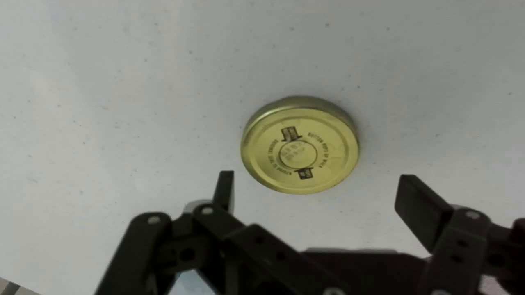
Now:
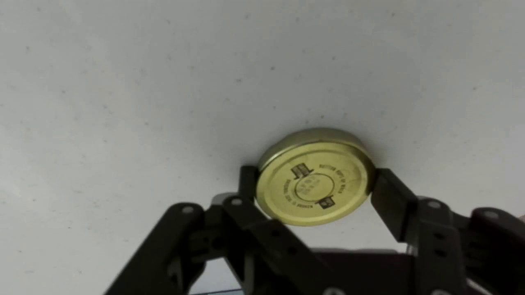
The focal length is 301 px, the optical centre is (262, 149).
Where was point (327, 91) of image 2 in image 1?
[371, 61]
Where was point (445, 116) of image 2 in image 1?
[472, 115]
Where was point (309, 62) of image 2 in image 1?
[363, 27]
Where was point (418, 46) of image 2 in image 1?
[471, 36]
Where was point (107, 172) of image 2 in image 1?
[138, 93]
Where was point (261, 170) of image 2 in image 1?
moved
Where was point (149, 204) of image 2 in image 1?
[167, 137]
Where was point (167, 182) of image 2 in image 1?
[192, 119]
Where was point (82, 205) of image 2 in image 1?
[103, 122]
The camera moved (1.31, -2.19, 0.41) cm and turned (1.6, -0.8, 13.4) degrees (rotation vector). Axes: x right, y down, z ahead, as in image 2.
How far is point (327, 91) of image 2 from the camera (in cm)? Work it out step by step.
Match in image 1: (371, 61)
Lens distortion: small
With the camera's turn undone = (371, 61) rotated by (-1.6, 0.8, -13.4) degrees = (352, 46)
Parallax in y = 46 - 91 = -45 px
Pixels from centre = 46 - 149 = -103 px
Depth = (focal length × move down - pixels from centre × move ahead) / parallax = (301 × (-2.19) - (-103) × 0.41) / (-45) = (-659.19 - (-42.23)) / (-45) = -616.96 / (-45) = 13.7 cm
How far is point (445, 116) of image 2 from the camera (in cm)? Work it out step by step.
Match in image 1: (472, 115)
Lens distortion: small
With the camera's turn undone = (472, 115) rotated by (-1.6, 0.8, -13.4) degrees = (464, 75)
Parallax in y = 75 - 116 = -41 px
Pixels from centre = 75 - 149 = -74 px
Depth = (focal length × move down - pixels from centre × move ahead) / parallax = (301 × (-2.19) - (-74) × 0.41) / (-41) = (-659.19 - (-30.34)) / (-41) = -628.85 / (-41) = 15.3 cm
